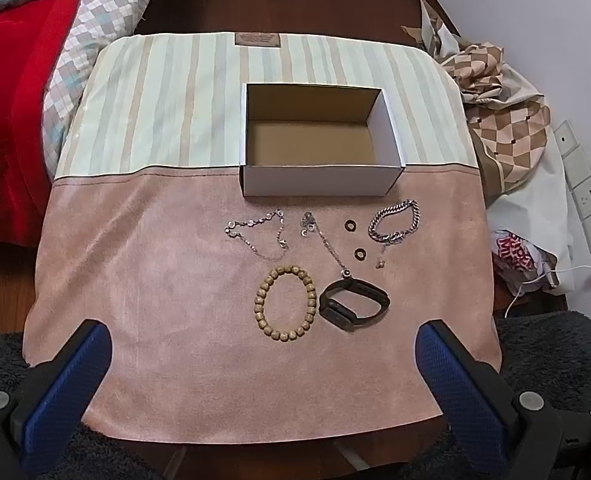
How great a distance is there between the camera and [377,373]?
0.38 metres

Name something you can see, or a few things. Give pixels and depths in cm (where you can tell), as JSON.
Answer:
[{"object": "table", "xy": [150, 286], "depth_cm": 38.6}, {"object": "wooden bead bracelet", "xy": [286, 303]}]

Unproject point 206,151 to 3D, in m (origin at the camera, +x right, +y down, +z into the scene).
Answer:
(-0.114, -0.113, 0.453)

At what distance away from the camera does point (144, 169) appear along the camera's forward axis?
16.88 inches

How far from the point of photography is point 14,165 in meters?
0.43

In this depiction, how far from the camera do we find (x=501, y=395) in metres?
0.08

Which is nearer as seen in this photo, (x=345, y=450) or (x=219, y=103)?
(x=219, y=103)

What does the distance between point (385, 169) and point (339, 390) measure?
0.805 ft

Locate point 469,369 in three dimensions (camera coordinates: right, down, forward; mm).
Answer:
(47, 35, 88)

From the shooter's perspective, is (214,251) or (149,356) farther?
(214,251)

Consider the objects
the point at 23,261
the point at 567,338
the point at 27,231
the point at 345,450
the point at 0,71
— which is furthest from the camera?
the point at 23,261

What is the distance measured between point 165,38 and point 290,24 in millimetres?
869

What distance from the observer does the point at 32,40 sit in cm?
42.8

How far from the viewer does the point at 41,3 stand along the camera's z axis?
47.5 cm

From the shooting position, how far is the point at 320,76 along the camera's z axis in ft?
1.72

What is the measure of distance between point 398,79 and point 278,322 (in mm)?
419

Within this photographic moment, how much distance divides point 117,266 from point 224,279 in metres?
0.13

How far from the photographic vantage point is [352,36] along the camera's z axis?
1238 millimetres
